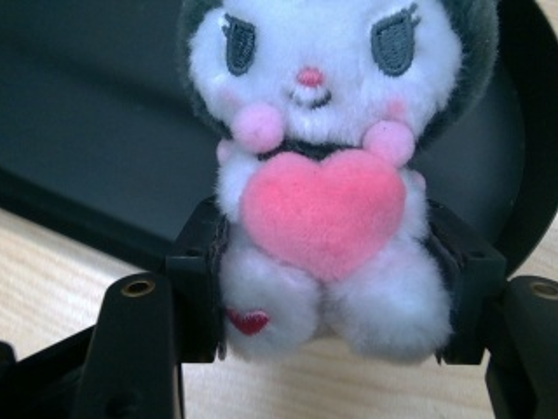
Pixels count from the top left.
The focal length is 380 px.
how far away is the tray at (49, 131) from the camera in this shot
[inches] About 6.7 inches.
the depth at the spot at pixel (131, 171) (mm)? Around 165 millimetres.
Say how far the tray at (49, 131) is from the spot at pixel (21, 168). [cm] That's roughly 2.0 centimetres.
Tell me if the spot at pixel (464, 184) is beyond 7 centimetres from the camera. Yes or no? Yes
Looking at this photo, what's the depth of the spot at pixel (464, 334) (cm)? It's about 7.5 centimetres away.
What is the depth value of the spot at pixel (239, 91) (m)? The depth is 0.072 metres.
